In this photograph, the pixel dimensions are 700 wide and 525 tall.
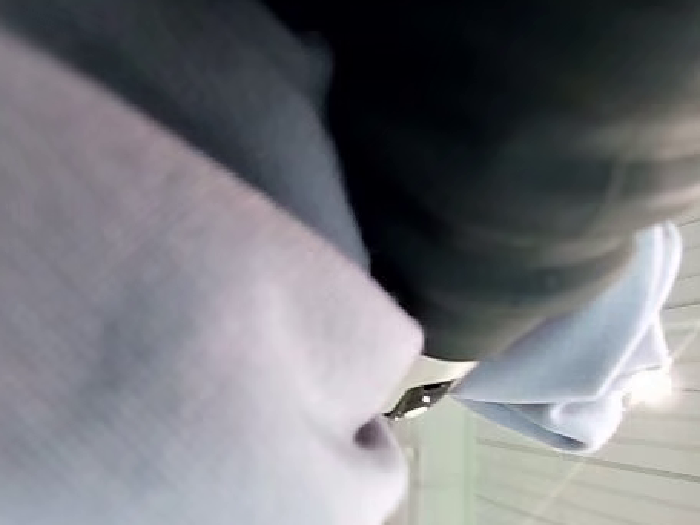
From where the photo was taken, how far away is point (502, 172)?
0.069m

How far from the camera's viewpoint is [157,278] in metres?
0.053

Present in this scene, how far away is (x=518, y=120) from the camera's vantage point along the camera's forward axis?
2.53 inches

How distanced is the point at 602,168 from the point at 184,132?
0.055 metres

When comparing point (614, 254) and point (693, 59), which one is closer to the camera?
point (693, 59)

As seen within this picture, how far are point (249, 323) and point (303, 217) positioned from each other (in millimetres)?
18

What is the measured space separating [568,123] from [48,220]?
0.062 meters

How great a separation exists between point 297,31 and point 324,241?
28 mm

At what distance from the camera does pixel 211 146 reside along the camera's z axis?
61 millimetres

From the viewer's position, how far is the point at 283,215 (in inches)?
2.47

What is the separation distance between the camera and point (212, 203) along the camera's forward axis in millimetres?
57

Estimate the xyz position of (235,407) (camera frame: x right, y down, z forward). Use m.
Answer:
(-0.014, 0.017, 0.056)

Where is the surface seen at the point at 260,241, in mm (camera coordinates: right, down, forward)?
(-11, -3, 60)

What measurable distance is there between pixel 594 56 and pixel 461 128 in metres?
0.016

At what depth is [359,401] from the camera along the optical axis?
0.232 feet

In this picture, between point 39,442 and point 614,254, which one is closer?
point 39,442

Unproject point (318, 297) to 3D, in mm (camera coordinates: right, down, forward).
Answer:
(-4, 5, 65)

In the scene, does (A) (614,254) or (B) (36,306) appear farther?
(A) (614,254)

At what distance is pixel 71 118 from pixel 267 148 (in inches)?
0.90

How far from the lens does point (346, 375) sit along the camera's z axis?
68 millimetres

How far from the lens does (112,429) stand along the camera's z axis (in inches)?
1.92
